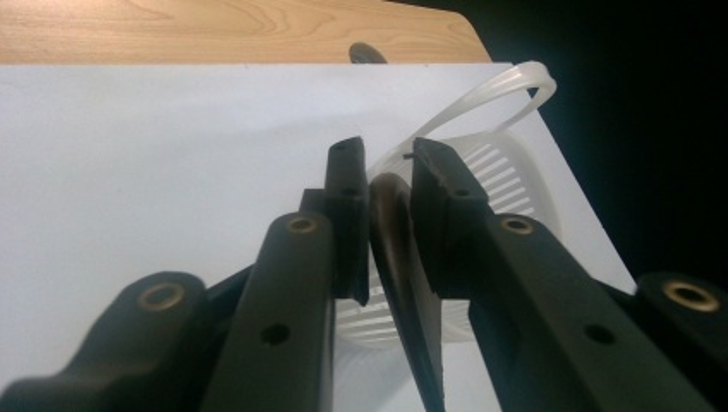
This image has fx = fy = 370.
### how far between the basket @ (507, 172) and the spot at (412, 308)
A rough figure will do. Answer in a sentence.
The spot at (412, 308) lies at a distance from the basket @ (507, 172) of about 17 cm.

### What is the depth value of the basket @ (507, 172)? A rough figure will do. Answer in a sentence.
In camera coordinates, the basket @ (507, 172) has a depth of 23 cm.

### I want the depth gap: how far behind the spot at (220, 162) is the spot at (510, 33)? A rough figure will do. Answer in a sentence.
From the viewpoint, the spot at (510, 33) is farther than the spot at (220, 162) by approximately 31 cm.

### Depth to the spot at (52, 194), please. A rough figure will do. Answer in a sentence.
By my estimate, the spot at (52, 194) is 16 cm from the camera.

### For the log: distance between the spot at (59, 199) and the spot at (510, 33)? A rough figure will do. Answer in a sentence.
The spot at (59, 199) and the spot at (510, 33) are 55 cm apart.

